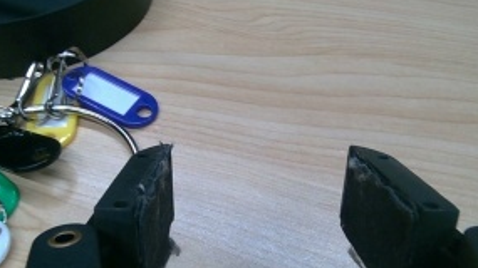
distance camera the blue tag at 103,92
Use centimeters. 16.9 centimeters
